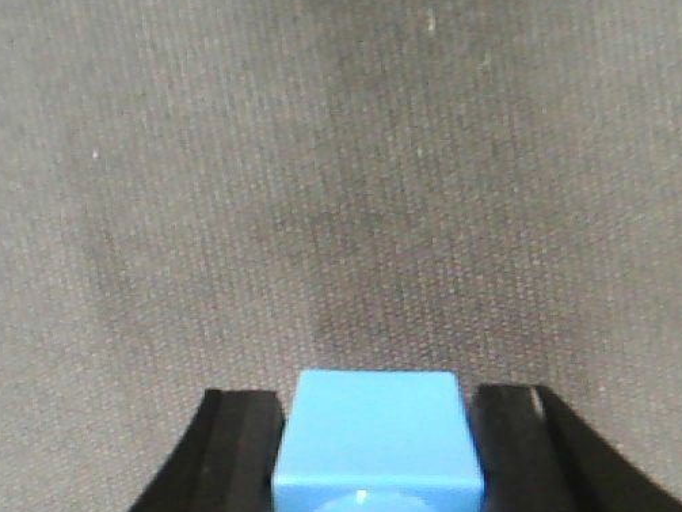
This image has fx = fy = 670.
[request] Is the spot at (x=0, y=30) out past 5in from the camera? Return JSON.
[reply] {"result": true}
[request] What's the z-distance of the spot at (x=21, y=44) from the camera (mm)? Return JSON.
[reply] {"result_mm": 171}
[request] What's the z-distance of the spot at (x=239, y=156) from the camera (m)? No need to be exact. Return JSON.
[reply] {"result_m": 0.17}
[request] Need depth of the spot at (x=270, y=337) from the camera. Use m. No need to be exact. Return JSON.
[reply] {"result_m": 0.17}
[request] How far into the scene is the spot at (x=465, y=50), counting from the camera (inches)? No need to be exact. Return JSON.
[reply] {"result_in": 6}
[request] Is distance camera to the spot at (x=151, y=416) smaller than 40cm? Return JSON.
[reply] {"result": true}
